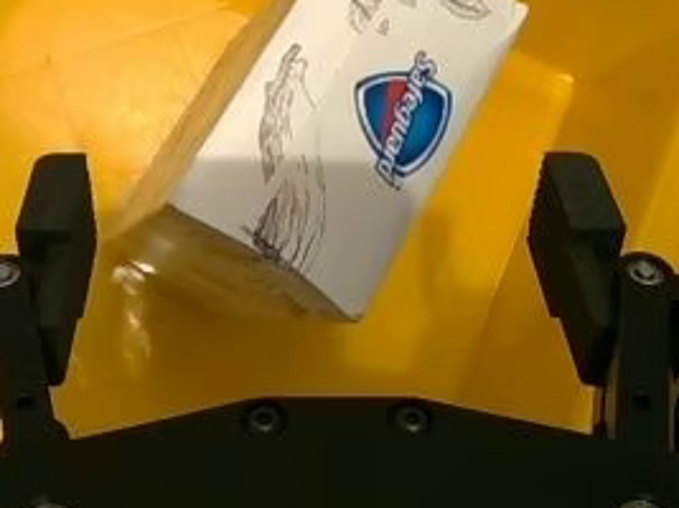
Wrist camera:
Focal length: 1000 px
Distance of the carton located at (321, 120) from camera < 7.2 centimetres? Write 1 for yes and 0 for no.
0
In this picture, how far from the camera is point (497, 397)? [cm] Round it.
approximately 24 centimetres
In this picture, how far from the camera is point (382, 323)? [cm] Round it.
approximately 25 centimetres
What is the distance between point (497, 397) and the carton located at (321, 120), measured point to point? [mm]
approximately 110 millimetres
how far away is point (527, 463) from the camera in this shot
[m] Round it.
approximately 0.12 metres
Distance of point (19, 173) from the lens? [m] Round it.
approximately 0.24 metres
